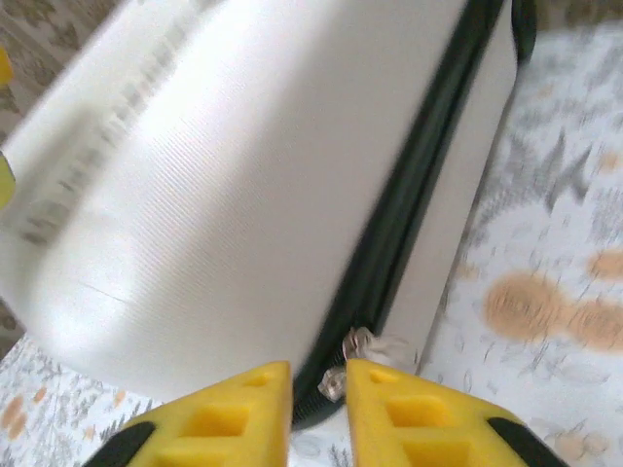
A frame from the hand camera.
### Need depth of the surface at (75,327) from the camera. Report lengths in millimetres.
It's roughly 118 millimetres from the lens.

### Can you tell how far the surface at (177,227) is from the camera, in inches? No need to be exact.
The surface at (177,227) sits about 5 inches away.

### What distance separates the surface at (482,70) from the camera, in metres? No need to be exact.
Roughly 0.24 metres from the viewpoint.

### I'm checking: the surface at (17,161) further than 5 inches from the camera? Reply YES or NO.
YES

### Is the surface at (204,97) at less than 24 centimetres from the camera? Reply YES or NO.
YES

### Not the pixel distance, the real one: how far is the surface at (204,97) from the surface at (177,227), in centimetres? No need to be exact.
Straight line: 5 centimetres.

